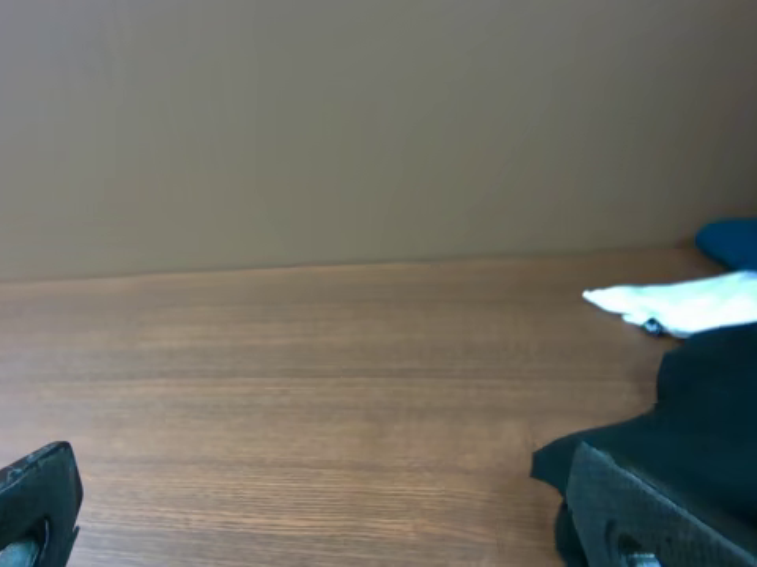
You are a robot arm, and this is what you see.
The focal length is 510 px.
the dark fabric at (738, 440) offset from fingertips along pointing direction: 14.6cm
L/R of the dark fabric at (738, 440) w.r.t. gripper: right
